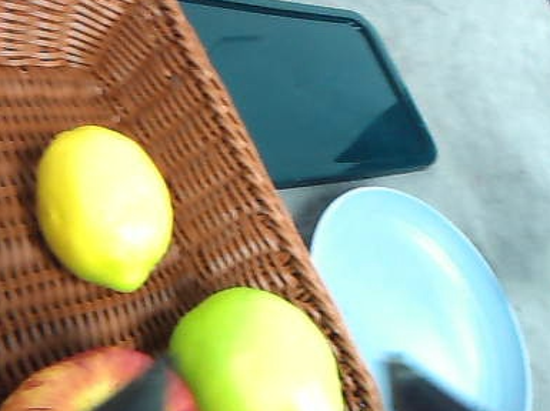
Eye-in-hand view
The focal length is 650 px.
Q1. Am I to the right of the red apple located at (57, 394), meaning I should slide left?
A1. yep

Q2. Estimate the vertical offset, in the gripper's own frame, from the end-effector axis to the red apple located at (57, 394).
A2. down 49 millimetres

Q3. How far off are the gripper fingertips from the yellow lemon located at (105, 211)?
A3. 164 millimetres

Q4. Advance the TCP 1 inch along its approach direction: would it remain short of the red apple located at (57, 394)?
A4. yep

